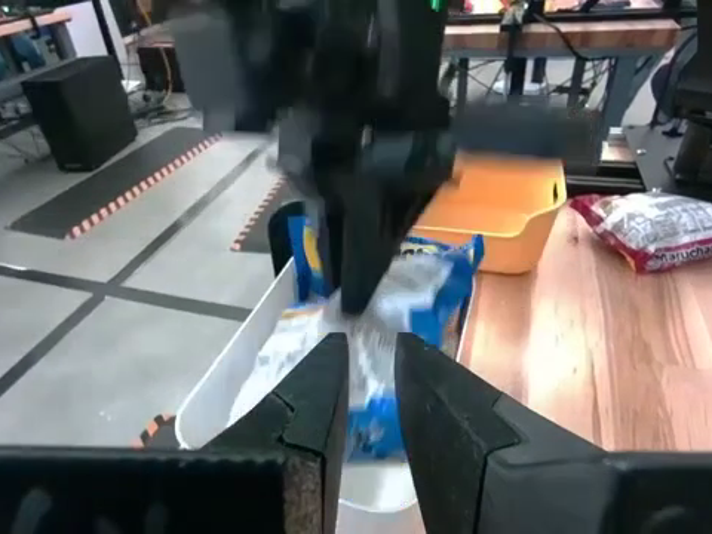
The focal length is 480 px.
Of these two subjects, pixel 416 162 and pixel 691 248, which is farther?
pixel 691 248

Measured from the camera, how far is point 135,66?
423.1 cm

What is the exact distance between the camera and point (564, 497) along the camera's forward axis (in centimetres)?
4.4

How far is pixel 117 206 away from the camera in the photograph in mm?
2538

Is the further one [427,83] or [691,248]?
[691,248]

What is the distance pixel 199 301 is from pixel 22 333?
667 millimetres

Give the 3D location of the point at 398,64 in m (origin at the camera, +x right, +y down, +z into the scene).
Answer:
(0.015, -0.075, 0.179)

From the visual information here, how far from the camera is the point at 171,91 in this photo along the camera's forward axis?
4.159 metres

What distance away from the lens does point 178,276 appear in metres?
1.971

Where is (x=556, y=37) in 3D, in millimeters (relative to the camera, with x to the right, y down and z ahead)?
(558, -639, 1362)

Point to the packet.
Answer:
[430,285]

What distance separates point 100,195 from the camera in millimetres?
2675

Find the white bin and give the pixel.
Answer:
[248, 371]

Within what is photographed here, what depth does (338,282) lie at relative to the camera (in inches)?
9.15

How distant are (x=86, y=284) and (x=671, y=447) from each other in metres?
2.134

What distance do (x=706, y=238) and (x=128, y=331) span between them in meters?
1.725

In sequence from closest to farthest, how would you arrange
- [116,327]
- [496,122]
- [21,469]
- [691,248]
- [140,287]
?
[21,469] < [496,122] < [691,248] < [116,327] < [140,287]

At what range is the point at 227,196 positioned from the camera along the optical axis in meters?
2.551

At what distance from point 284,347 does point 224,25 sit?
153mm
